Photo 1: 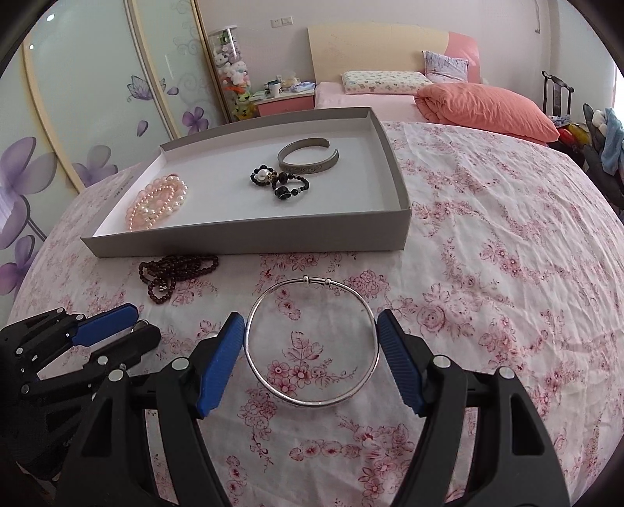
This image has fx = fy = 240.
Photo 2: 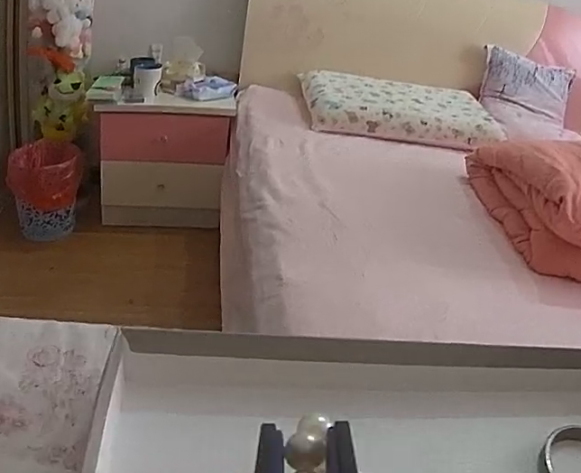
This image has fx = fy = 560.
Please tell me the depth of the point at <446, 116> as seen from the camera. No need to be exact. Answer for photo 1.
Somewhere near 79 centimetres.
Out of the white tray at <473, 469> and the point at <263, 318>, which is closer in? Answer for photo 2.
That would be the white tray at <473, 469>.
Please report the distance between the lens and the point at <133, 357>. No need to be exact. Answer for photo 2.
It's 27 centimetres away.
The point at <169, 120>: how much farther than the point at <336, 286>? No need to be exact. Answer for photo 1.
It's 104 centimetres farther away.
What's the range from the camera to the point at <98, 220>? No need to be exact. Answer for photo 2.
It's roughly 196 centimetres from the lens.
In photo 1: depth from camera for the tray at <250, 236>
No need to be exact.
Looks like 15 centimetres.
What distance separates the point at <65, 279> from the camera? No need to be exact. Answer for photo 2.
Approximately 161 centimetres.
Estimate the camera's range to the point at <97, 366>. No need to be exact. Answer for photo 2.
Depth: 29 centimetres.
